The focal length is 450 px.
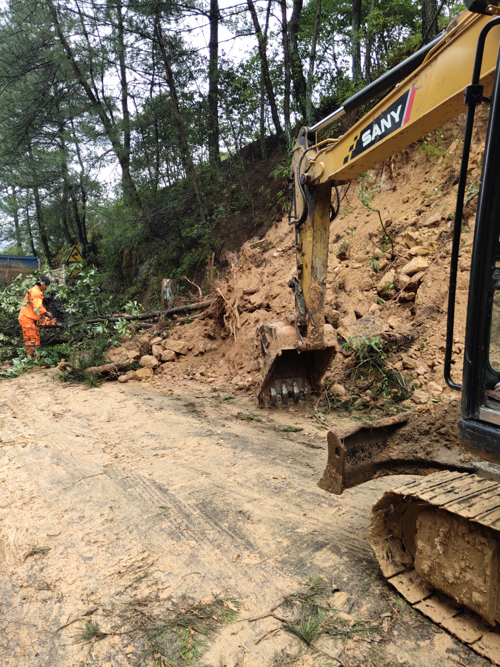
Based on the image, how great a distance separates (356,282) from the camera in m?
7.61

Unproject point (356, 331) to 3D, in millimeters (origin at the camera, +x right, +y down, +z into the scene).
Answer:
(1574, -24, 6637)

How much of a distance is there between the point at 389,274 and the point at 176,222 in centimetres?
873

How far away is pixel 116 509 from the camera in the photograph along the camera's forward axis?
354cm

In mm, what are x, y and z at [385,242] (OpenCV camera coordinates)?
(2365, -1583, 7836)

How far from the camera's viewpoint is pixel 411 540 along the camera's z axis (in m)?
2.51

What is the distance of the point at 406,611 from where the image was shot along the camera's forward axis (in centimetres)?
234

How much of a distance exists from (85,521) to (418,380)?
163 inches

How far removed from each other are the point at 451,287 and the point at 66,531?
3.04m

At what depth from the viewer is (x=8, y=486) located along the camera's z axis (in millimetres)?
4020

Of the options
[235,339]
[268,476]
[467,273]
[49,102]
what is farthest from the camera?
[49,102]

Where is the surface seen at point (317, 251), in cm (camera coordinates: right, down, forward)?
(79, -97, 528)

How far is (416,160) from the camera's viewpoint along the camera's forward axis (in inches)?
325

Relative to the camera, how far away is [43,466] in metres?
4.44

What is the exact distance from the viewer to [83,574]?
277 cm

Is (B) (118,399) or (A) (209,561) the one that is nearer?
(A) (209,561)

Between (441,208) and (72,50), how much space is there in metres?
13.5

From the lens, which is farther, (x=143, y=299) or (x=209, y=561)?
(x=143, y=299)

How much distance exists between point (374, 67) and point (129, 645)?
1168 cm

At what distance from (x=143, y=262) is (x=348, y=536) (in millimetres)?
14709

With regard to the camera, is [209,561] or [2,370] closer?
[209,561]

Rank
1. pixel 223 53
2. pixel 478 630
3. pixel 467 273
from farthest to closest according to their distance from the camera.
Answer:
pixel 223 53, pixel 467 273, pixel 478 630

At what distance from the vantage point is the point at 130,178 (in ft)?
46.1
